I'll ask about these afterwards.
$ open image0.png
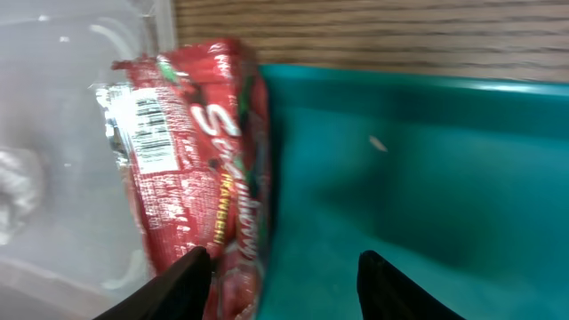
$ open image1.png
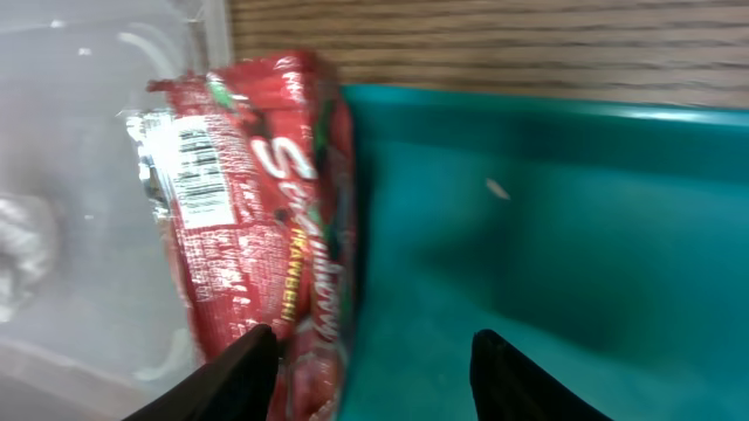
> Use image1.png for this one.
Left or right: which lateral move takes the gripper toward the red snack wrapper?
Left
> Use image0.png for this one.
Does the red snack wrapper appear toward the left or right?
Left
